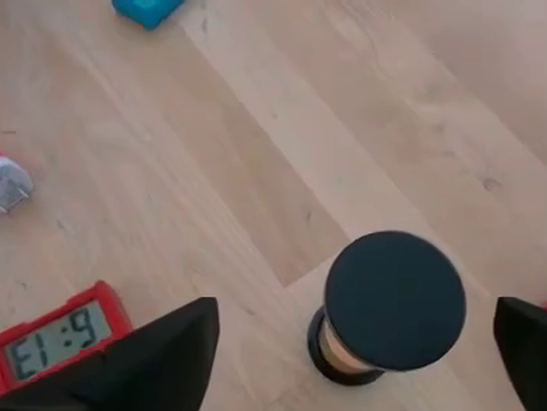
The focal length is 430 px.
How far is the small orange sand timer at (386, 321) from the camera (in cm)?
13.0
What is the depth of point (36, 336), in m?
0.205
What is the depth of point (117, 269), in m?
0.234
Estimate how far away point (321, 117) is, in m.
0.285
